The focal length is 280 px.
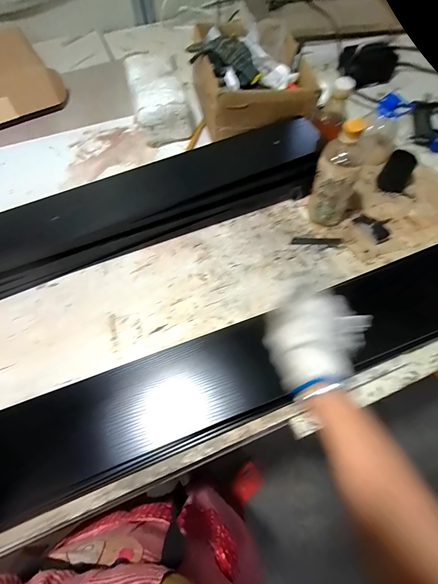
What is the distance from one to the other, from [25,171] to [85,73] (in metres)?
0.463

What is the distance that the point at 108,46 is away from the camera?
1.014 meters

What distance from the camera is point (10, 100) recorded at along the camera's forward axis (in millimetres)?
740

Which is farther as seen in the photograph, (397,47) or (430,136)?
(397,47)

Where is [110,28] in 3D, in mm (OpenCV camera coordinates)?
(-376, -912, 986)

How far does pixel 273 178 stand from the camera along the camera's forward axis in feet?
1.793

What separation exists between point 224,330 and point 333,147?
347 millimetres

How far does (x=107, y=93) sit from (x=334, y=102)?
2.445ft

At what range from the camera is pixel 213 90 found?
60.6 centimetres

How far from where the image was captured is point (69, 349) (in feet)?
1.558

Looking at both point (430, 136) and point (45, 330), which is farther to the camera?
point (430, 136)

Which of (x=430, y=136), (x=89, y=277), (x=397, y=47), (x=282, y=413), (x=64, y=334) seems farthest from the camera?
(x=397, y=47)

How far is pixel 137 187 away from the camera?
1.690 ft

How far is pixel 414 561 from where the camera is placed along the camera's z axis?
0.205m

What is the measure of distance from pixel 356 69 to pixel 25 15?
3.607ft

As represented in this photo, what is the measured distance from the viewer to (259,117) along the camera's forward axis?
0.643m

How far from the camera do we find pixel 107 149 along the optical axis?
0.716 metres

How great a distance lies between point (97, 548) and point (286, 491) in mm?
1010

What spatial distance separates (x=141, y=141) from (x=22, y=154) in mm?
307

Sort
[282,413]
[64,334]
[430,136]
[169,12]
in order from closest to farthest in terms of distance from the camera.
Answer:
[282,413] → [64,334] → [430,136] → [169,12]

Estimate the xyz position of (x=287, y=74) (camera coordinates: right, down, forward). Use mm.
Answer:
(167, -529, 692)

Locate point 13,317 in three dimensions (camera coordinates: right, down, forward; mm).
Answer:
(-369, 46, 509)

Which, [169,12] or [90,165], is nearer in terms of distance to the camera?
[90,165]
